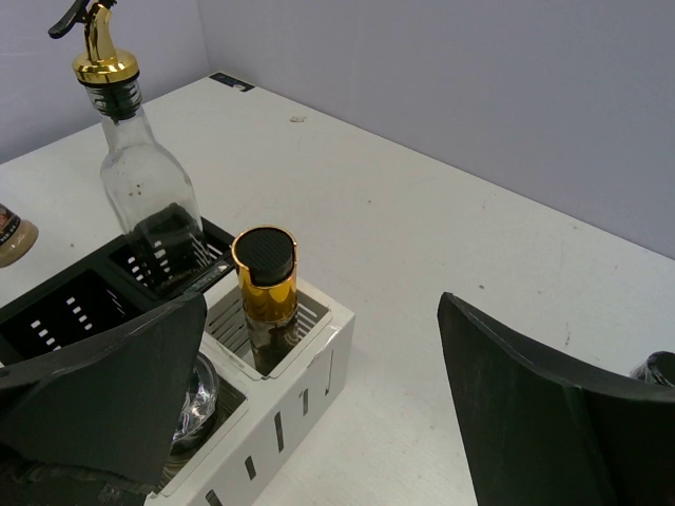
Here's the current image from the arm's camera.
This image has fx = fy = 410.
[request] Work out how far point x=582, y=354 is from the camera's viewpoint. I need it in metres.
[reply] Somewhere near 0.460 meters.
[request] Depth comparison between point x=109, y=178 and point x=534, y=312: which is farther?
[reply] Point x=534, y=312 sits farther back.
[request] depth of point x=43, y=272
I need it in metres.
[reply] Estimated at 0.503 meters.
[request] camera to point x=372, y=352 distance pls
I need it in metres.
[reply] Roughly 0.450 meters from the viewpoint.
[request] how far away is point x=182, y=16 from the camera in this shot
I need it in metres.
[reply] Roughly 0.814 meters.
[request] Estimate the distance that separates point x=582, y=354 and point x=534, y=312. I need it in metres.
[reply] Somewhere around 0.068 meters.
